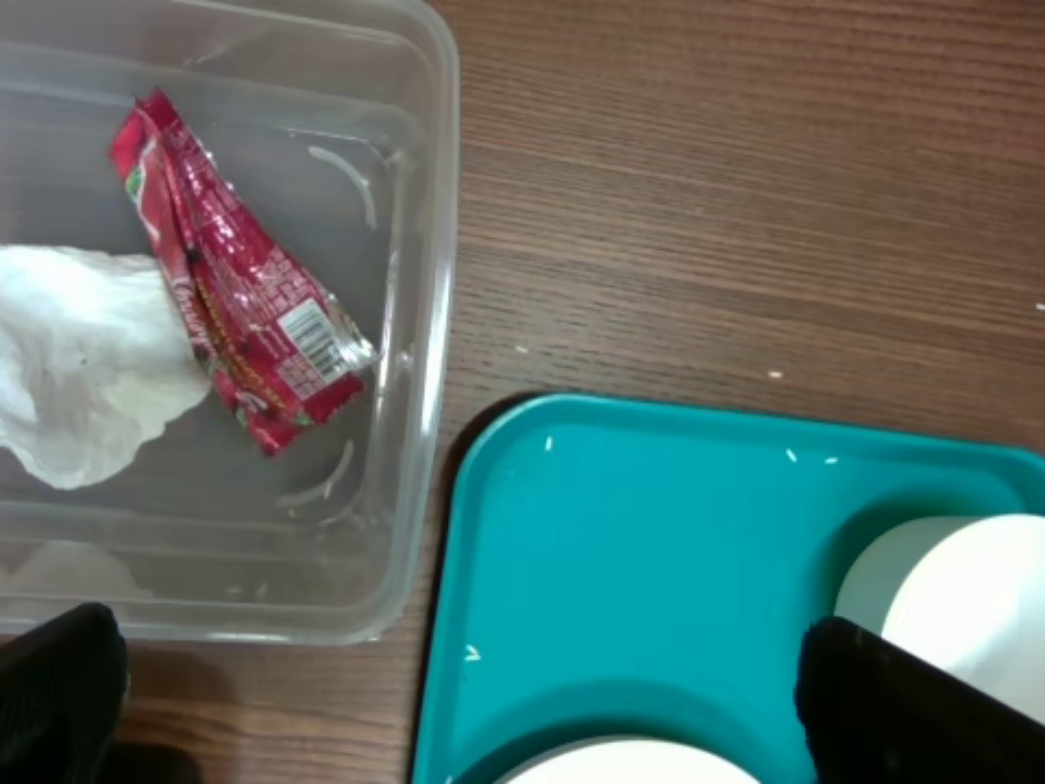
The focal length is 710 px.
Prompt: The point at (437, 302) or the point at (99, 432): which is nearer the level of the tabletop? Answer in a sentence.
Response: It's the point at (99, 432).

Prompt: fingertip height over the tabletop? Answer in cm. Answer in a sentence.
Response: The tips are 21.2 cm up.

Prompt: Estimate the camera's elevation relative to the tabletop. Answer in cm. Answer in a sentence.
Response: The camera is at 30.5 cm.

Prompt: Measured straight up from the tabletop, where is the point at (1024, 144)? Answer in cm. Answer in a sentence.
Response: It's 0.0 cm up.

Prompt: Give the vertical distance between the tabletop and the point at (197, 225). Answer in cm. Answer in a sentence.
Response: It's 2.7 cm up.

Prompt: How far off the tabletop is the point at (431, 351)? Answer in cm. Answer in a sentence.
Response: Its height is 10.4 cm.

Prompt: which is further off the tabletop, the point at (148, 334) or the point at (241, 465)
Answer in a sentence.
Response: The point at (148, 334) is higher.

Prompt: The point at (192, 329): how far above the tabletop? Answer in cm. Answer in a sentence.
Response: It's 3.2 cm up.

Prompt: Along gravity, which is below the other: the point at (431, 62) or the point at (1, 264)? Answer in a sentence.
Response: It's the point at (1, 264).

